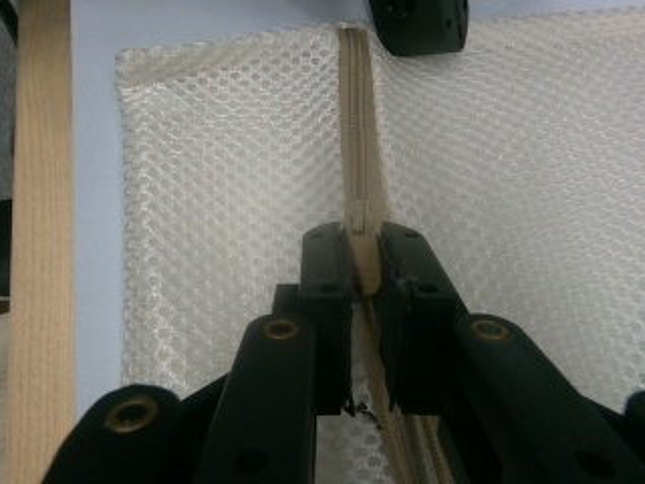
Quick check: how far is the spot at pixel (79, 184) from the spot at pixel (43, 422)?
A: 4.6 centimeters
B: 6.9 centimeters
B

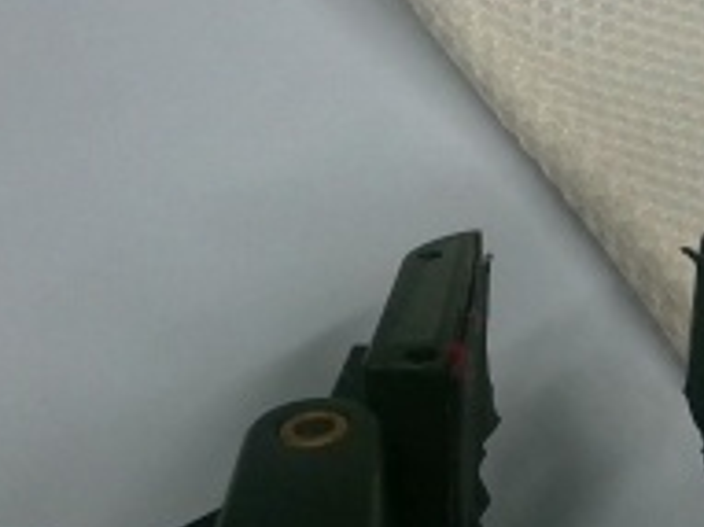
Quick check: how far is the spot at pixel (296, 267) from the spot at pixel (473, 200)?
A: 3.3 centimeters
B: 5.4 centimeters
A

